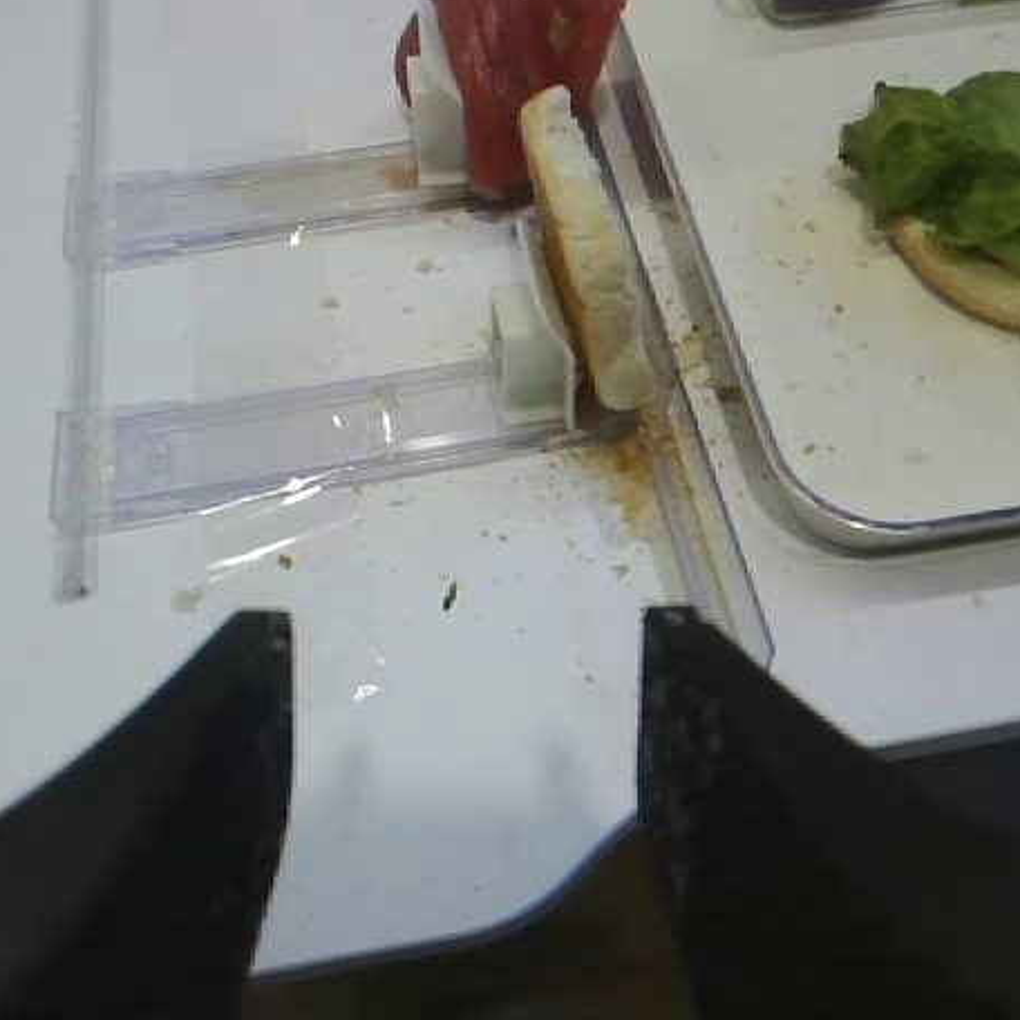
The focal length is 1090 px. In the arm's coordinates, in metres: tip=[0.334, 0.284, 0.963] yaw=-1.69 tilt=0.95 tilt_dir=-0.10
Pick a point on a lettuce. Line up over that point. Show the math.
Lettuce: at (1016, 159)
Going straight down, the gripper lands at: (482, 957)
Gap right in the picture: about 0.174 m
Gap up in the picture: about 0.218 m
Picture right, in the arm's axes = (cos(yaw), sin(yaw)) = (cos(-1.69), sin(-1.69)) = (-0.119, -0.993)
Picture up, in the arm's axes = (-sin(yaw), cos(yaw)) = (0.993, -0.119)
Move = gap right * picture right + gap up * picture up = 0.174 * (-0.119, -0.993) + 0.218 * (0.993, -0.119) = (0.196, -0.199) m
New position = tip + move = (0.334, 0.284) + (0.196, -0.199) = (0.530, 0.085) m
Length of the move = sqrt(0.196^2 + (-0.199)^2) = 0.279 m
Lined up already (within 0.02 m)? 0.279 >= 0.02, so no
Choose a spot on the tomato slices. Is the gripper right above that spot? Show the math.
Tomato slices: at (513, 39)
Going straight down, the gripper lands at: (482, 957)
Gap right in the picture: about 0.018 m
Gap up in the picture: about 0.282 m
Picture right, in the arm's axes = (cos(yaw), sin(yaw)) = (cos(-1.69), sin(-1.69)) = (-0.119, -0.993)
Picture up, in the arm's axes = (-sin(yaw), cos(yaw)) = (0.993, -0.119)
Move = gap right * picture right + gap up * picture up = 0.018 * (-0.119, -0.993) + 0.282 * (0.993, -0.119) = (0.278, -0.051) m
New position = tip + move = (0.334, 0.284) + (0.278, -0.051) = (0.612, 0.233) m
Length of the move = sqrt(0.278^2 + (-0.051)^2) = 0.283 m
Lined up (within 0.02 m)? 0.283 >= 0.02, so no
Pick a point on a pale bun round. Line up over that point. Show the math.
Pale bun round: at (589, 249)
Going straight down, the gripper lands at: (482, 957)
Gap right in the picture: about 0.036 m
Gap up in the picture: about 0.177 m
Picture right, in the arm's axes = (cos(yaw), sin(yaw)) = (cos(-1.69), sin(-1.69)) = (-0.119, -0.993)
Picture up, in the arm's axes = (-sin(yaw), cos(yaw)) = (0.993, -0.119)
Move = gap right * picture right + gap up * picture up = 0.036 * (-0.119, -0.993) + 0.177 * (0.993, -0.119) = (0.171, -0.057) m
New position = tip + move = (0.334, 0.284) + (0.171, -0.057) = (0.505, 0.227) m
Length of the move = sqrt(0.171^2 + (-0.057)^2) = 0.180 m
Lined up already (within 0.02 m)? 0.180 >= 0.02, so no
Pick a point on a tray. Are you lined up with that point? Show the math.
Tray: at (860, 517)
Going straight down, the gripper lands at: (482, 957)
Gap right in the picture: about 0.114 m
Gap up in the picture: about 0.113 m
Picture right, in the arm's axes = (cos(yaw), sin(yaw)) = (cos(-1.69), sin(-1.69)) = (-0.119, -0.993)
Picture up, in the arm's axes = (-sin(yaw), cos(yaw)) = (0.993, -0.119)
Move = gap right * picture right + gap up * picture up = 0.114 * (-0.119, -0.993) + 0.113 * (0.993, -0.119) = (0.099, -0.127) m
New position = tip + move = (0.334, 0.284) + (0.099, -0.127) = (0.433, 0.157) m
Length of the move = sqrt(0.099^2 + (-0.127)^2) = 0.161 m
Lined up (within 0.02 m)? 0.161 >= 0.02, so no
